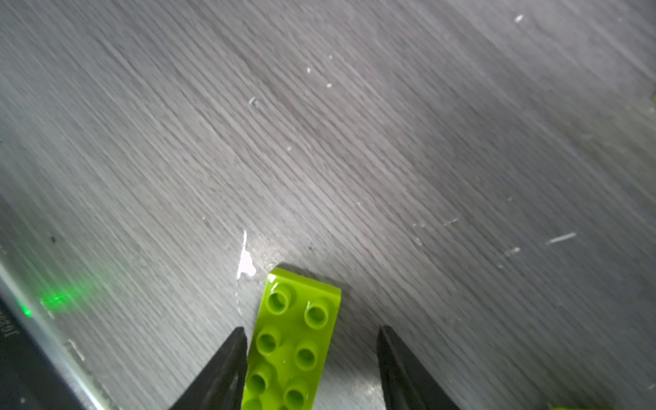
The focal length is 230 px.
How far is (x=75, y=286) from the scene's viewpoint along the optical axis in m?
0.113

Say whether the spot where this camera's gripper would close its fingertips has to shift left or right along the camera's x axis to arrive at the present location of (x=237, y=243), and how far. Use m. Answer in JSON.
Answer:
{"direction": "left", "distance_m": 0.036}

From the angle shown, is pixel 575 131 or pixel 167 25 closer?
pixel 575 131

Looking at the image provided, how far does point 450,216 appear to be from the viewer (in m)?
0.091

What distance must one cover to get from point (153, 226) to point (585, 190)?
0.176 m

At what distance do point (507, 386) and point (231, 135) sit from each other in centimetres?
14.6

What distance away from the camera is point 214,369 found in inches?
2.78

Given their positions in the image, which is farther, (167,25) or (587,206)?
(167,25)

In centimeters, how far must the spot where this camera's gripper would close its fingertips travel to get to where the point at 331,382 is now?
2.0

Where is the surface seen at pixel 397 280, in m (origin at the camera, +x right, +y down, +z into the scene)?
(0.032, 0.028, 0.093)

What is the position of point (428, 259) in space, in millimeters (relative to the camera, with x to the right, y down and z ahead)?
(44, 20, 92)

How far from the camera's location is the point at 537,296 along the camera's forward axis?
0.284 feet

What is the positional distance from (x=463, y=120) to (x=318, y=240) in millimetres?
72

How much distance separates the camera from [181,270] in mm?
105

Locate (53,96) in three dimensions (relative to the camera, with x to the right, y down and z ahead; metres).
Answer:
(-0.131, -0.051, 0.113)

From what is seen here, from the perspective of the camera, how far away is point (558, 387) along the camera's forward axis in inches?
3.38

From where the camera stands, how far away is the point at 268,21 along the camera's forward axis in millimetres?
99

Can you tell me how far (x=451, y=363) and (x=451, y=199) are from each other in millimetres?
61

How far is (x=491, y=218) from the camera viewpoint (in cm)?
8.9

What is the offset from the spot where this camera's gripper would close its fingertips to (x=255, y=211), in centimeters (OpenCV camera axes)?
(-2.8, -4.8, 0.5)

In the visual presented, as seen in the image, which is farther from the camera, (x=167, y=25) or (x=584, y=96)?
(x=167, y=25)

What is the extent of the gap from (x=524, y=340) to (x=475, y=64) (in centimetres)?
10.0

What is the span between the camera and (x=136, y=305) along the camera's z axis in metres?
0.109

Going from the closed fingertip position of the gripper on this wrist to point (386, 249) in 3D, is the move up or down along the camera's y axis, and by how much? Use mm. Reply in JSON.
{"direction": "up", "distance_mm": 34}

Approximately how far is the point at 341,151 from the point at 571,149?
85mm
